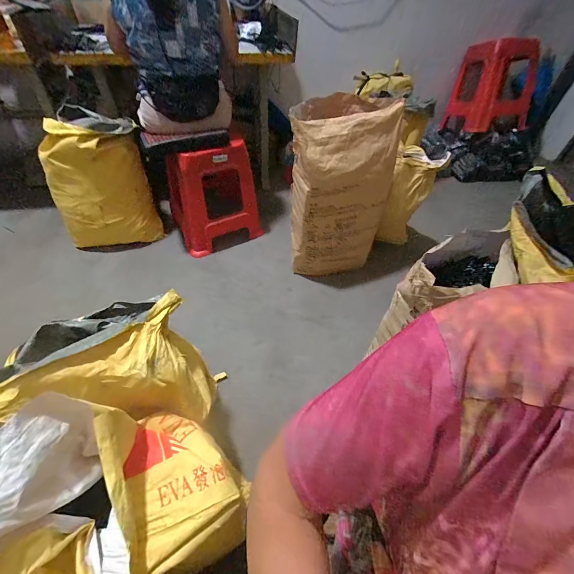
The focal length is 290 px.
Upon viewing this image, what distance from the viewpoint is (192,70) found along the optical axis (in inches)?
41.98

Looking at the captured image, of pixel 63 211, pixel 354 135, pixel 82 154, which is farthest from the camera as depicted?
pixel 63 211

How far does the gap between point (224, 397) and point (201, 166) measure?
956 millimetres

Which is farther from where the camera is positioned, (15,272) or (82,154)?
(15,272)

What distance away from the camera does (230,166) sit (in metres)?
1.30

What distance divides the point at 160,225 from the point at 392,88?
175.7 centimetres

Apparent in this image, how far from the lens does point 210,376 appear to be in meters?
1.07

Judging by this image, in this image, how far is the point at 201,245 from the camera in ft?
5.12

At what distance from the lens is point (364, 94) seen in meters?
1.97

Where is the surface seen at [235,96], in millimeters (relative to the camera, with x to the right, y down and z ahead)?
(-297, -1094, 1686)

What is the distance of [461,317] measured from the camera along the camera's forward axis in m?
0.16

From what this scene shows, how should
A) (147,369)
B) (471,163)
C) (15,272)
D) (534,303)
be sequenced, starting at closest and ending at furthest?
(534,303) < (147,369) < (15,272) < (471,163)

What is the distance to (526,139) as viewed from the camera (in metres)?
1.98

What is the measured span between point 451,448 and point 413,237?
5.121 ft

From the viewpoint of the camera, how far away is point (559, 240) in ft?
2.67

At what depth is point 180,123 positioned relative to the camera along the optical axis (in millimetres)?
1159

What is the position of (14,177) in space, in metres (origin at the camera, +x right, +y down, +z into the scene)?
(-1.618, -0.651, 1.744)

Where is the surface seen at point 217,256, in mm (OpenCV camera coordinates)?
(-357, -157, 1506)

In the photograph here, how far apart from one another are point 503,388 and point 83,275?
88.45 inches

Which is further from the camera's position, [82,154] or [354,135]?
[82,154]

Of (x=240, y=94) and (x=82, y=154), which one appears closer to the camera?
(x=82, y=154)

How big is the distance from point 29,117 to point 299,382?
210.9 cm

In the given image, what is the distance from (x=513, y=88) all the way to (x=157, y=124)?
2.05 m
